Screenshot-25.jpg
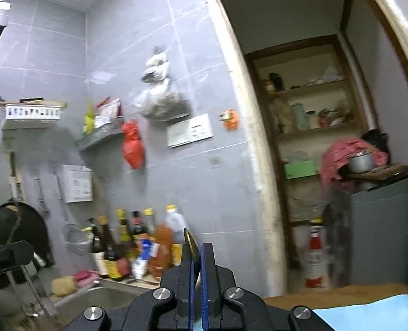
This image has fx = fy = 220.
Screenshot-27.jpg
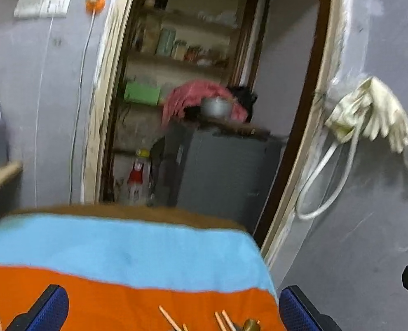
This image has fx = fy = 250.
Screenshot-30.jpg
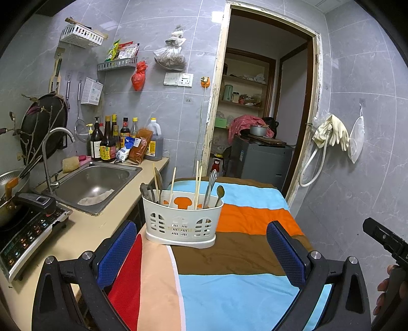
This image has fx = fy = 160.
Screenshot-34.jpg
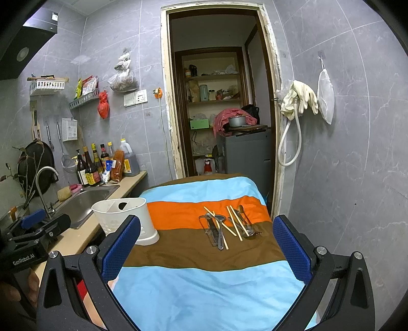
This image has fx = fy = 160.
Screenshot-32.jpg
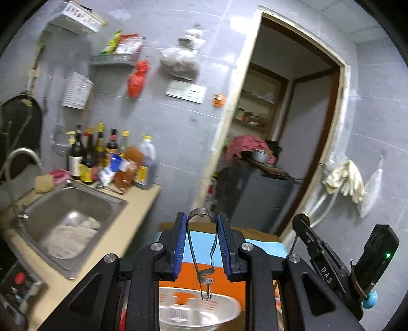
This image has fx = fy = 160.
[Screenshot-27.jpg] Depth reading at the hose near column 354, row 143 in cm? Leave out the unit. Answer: 69.6
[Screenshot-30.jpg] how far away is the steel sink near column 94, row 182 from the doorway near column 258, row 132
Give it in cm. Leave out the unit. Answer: 154.7
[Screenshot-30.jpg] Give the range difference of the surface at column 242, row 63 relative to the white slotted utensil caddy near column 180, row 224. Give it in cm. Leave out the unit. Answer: 146.8
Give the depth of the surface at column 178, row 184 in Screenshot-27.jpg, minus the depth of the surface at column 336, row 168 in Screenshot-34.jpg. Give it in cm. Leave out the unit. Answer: 66.7
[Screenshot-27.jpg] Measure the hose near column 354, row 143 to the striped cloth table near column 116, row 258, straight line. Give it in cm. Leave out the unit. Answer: 73.3
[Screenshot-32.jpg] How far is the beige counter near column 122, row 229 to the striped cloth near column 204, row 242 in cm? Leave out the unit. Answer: 28.5
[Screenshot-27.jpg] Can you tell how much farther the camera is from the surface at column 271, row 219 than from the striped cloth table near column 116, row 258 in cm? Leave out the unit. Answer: 63.8
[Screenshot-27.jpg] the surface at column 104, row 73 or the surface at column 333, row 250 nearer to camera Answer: surface at column 104, row 73
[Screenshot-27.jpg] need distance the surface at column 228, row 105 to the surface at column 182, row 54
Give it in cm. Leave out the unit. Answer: 77.1
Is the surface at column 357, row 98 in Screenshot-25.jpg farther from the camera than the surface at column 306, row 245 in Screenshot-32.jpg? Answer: yes
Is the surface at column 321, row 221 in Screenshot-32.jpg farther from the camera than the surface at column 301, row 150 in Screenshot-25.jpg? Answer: no
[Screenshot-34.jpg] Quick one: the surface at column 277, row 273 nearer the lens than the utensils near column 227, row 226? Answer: yes
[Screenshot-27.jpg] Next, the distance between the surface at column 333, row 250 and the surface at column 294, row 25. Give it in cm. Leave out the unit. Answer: 128.6
